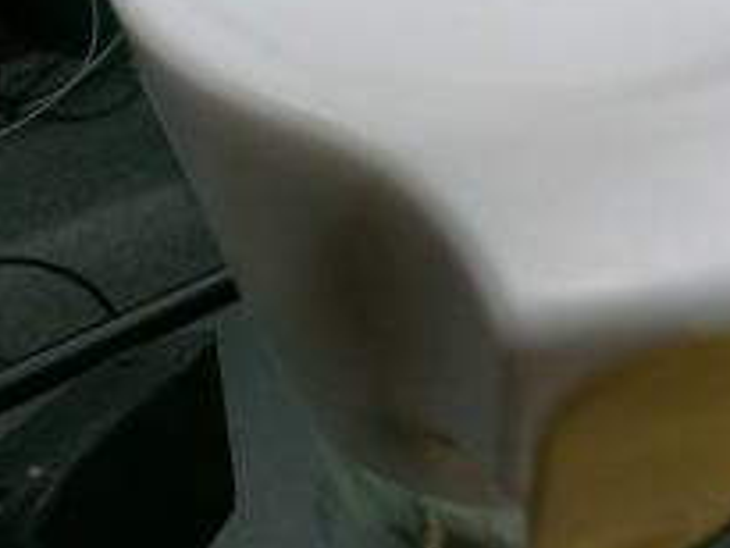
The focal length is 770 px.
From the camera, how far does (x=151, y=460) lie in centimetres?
8.2

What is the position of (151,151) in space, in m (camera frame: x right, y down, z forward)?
(-0.449, -0.262, 1.776)

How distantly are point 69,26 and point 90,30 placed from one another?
0.047 m

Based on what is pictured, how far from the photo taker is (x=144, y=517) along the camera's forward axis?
0.264 ft

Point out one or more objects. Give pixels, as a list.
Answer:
- white-capped glass jar (539,250)

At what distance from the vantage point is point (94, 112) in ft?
6.200

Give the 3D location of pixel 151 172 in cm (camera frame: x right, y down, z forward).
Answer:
(-43.9, -21.1, 173.2)

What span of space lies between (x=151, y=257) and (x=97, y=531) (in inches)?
61.33

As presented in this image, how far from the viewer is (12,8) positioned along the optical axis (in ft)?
6.555

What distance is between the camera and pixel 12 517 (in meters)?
0.065

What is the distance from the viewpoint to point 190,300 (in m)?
0.230

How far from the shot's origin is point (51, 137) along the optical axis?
6.079 ft

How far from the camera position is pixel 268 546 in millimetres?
176
